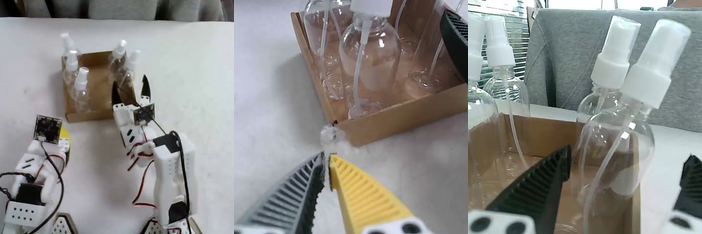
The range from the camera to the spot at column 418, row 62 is 26 cm.
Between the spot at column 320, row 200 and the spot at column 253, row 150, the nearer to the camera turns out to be the spot at column 320, row 200.
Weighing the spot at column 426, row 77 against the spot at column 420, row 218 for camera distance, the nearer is the spot at column 420, row 218.
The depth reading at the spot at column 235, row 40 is 31 cm.
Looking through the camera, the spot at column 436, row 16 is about 23 cm away.
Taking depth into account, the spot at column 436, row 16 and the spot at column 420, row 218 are 20 cm apart.
